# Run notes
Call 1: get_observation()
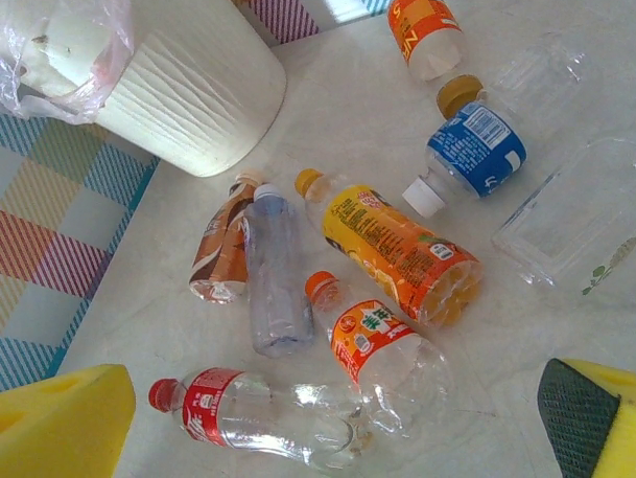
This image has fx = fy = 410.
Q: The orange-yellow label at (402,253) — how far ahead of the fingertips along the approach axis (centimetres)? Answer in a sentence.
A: It's 18.4 centimetres.
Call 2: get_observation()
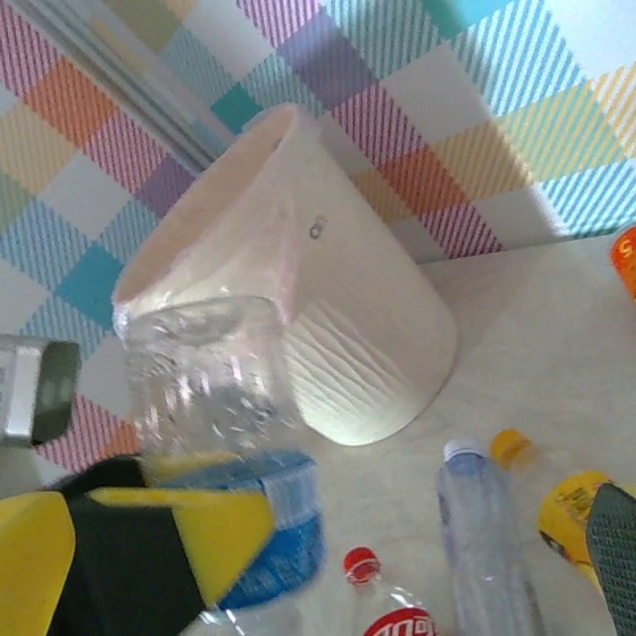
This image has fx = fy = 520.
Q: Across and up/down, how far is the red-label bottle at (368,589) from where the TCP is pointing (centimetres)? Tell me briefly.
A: 3.9 centimetres right and 34.4 centimetres down, roughly.
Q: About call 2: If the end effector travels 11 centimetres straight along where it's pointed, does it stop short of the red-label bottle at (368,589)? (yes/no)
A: yes
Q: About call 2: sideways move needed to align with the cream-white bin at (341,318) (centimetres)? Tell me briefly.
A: Close to 1.5 centimetres right.
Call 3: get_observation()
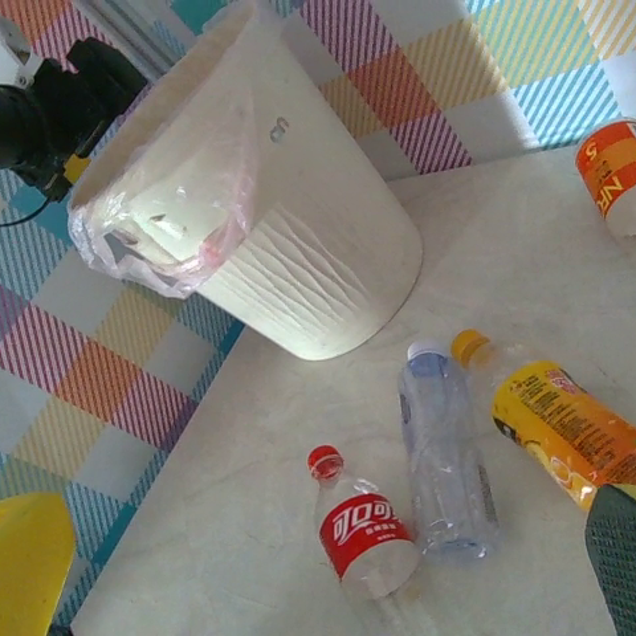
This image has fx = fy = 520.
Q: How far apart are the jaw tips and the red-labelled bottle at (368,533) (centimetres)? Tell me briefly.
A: 29.9 centimetres away.
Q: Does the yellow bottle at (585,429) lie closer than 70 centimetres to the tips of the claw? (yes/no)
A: yes
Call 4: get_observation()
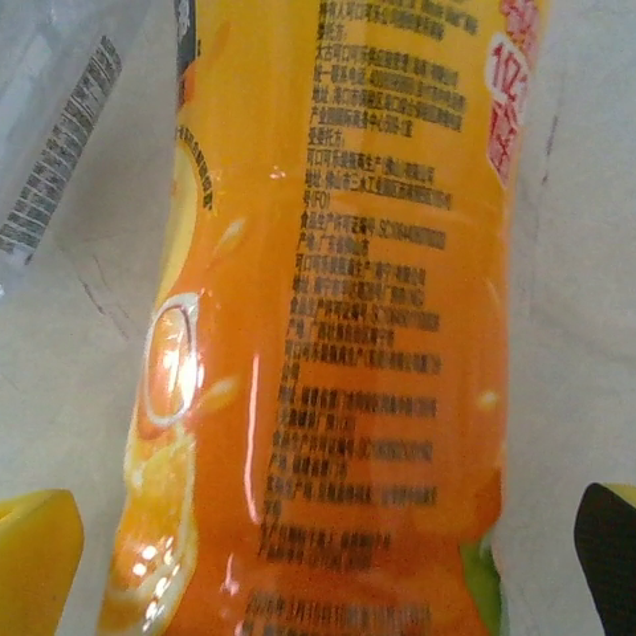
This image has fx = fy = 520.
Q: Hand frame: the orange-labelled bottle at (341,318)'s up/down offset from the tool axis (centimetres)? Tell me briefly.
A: 4.6 centimetres up in the wrist view.
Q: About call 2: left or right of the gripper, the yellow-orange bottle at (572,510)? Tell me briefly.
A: Looks like right.
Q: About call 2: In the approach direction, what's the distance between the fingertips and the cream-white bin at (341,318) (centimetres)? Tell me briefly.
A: 36.0 centimetres ahead.
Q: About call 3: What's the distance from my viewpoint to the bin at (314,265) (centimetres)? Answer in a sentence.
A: I'd say 49.8 centimetres.
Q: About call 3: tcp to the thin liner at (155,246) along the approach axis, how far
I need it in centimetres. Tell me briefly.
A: Around 37.5 centimetres to go.
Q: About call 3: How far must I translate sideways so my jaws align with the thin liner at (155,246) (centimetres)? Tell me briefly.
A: For the thin liner at (155,246): 15.0 centimetres left.
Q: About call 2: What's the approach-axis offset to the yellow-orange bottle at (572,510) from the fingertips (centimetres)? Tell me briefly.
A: 17.3 centimetres ahead.
